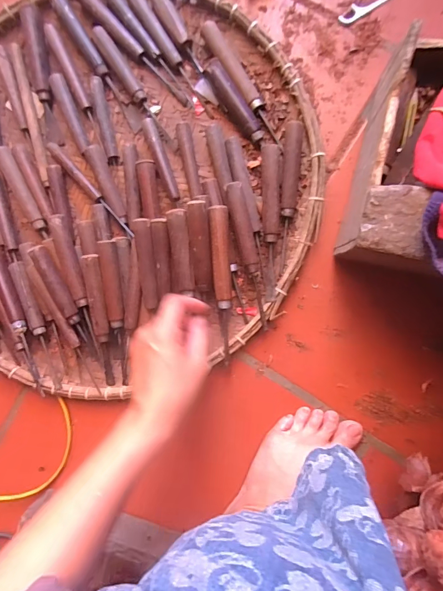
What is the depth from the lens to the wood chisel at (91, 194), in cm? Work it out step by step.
Opposite edges: (48, 143), (132, 239)
Physical size across the line of sight ≈ 16.1 cm
Size in the image = √((132 - 48)² + (239 - 143)²) = 128 px
Focal length ≈ 370 px
Distance from the camera = focal length × physical size / size in the image = 370 × 16.1 / 128 = 46.5 cm
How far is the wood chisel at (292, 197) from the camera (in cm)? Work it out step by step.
Opposite edges: (294, 121), (281, 274)
Physical size across the line of sight ≈ 18.1 cm
Size in the image = √((294 - 281)² + (274 - 121)²) = 154 px
Distance from the camera = focal length × physical size / size in the image = 370 × 18.1 / 154 = 43.5 cm
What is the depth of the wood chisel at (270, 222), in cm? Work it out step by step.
Opposite edges: (270, 143), (270, 301)
Physical size across the line of sight ≈ 18.7 cm
Size in the image = 301 - 143 = 158 px
Distance from the camera = focal length × physical size / size in the image = 370 × 18.7 / 158 = 43.8 cm
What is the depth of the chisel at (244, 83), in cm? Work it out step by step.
Opposite edges: (203, 22), (279, 144)
Physical size across the line of sight ≈ 17.2 cm
Size in the image = √((279 - 203)² + (144 - 22)²) = 144 px
Distance from the camera = focal length × physical size / size in the image = 370 × 17.2 / 144 = 44.2 cm
